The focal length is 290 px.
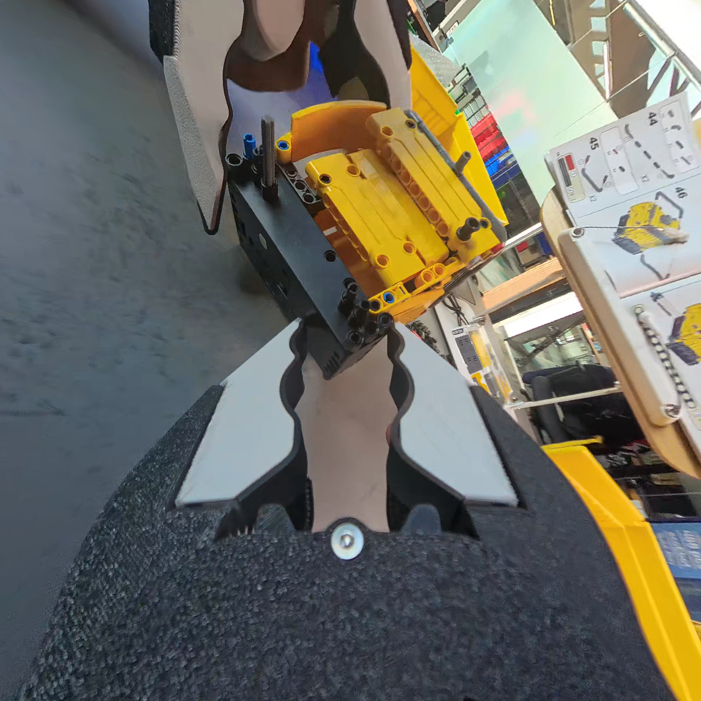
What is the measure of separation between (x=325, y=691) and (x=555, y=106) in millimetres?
5387

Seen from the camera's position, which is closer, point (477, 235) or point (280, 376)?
point (280, 376)

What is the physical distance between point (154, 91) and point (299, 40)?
0.316 feet

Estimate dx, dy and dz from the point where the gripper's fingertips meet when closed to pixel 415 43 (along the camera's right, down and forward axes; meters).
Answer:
(0.100, -0.459, 0.302)

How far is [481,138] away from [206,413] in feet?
18.967

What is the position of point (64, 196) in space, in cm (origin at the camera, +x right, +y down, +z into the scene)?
(-12.3, -6.6, 12.6)

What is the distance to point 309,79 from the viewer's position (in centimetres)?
37.6

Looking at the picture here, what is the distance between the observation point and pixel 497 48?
13.768 ft

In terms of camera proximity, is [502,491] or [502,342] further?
[502,342]

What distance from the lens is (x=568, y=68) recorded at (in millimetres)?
3593

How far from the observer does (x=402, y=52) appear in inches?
6.30

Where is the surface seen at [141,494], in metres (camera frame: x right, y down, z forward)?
(-0.044, 0.031, 0.062)

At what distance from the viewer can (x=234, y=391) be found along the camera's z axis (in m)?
0.090

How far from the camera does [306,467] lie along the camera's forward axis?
8.4 centimetres

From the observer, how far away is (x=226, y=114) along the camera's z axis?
0.129 meters

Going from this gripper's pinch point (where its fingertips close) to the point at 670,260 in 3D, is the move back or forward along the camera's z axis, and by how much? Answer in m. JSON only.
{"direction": "forward", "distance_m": 0.135}

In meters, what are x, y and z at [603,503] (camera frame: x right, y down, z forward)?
(0.273, 0.165, 0.317)

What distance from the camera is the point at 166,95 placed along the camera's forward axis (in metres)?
0.191

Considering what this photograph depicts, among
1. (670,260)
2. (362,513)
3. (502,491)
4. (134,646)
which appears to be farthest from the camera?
(670,260)

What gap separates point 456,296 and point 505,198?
196.19 inches

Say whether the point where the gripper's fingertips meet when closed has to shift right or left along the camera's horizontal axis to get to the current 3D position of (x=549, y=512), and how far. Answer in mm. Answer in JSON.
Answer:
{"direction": "right", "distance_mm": 41}

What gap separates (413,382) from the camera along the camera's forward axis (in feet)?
0.311

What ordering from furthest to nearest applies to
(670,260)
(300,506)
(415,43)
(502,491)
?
(415,43) → (670,260) → (300,506) → (502,491)

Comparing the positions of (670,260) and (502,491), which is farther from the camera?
(670,260)

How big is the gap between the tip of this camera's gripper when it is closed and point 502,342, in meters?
3.899

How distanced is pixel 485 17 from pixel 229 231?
6.718 meters

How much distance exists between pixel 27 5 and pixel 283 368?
0.754ft
